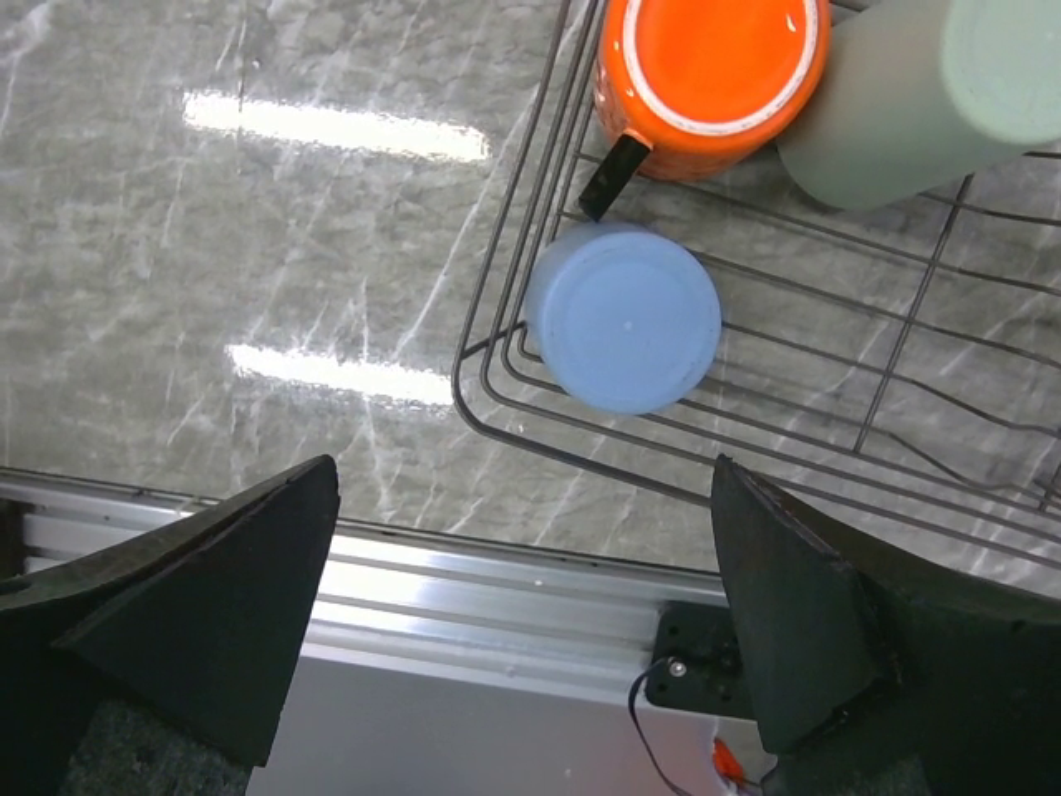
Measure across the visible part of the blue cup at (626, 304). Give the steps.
True span ≈ 5.9 cm
Endpoints: (587, 404), (654, 235)
Apparent span = √((654 − 587)² + (404 − 235)²) = 182 px
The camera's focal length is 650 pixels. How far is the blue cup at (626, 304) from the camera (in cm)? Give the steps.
Depth = focal length × true span / apparent span = 650 × 5.9 / 182 = 21.1 cm
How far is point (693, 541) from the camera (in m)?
0.394
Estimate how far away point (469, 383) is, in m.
0.380
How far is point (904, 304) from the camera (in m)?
0.357
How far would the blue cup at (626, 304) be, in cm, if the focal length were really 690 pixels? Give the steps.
Depth = focal length × true span / apparent span = 690 × 5.9 / 182 = 22.4 cm
